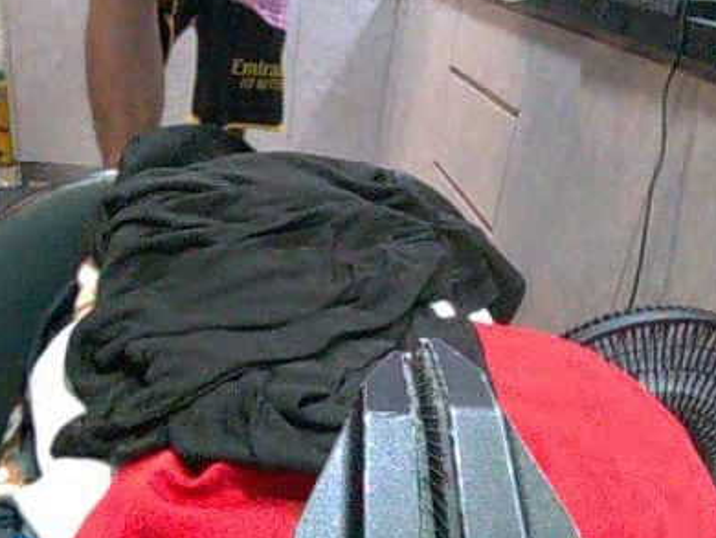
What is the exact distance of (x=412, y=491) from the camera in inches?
3.07

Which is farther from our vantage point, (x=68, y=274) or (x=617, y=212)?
(x=617, y=212)

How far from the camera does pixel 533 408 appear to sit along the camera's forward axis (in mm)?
336

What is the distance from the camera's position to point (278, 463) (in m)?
0.248

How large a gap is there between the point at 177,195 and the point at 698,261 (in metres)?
0.649

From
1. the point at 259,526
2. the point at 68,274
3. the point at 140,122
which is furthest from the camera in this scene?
the point at 140,122

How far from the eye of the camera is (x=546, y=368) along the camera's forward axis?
0.369 metres

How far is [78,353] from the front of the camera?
33.3 cm

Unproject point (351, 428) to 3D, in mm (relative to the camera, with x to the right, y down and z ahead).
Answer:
(-1, 19, 88)

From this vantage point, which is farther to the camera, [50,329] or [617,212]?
[617,212]

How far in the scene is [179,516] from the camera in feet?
0.790

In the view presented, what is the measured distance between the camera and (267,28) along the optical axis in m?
1.182

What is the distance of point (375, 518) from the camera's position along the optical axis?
0.075 m

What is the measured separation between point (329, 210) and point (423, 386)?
0.335 m

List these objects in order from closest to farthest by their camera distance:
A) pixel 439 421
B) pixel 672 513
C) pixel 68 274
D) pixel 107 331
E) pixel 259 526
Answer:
pixel 439 421 < pixel 259 526 < pixel 672 513 < pixel 107 331 < pixel 68 274

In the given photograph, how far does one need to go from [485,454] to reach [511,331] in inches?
12.94

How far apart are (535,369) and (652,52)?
702 mm

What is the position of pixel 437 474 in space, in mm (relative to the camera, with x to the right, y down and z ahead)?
(9, 23, 81)

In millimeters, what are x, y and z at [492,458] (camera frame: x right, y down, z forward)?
(14, 21, 81)

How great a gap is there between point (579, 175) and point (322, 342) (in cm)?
84.0

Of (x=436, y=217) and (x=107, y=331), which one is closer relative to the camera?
(x=107, y=331)

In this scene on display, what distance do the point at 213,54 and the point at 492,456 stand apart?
1.170 meters

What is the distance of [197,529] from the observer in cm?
23.7
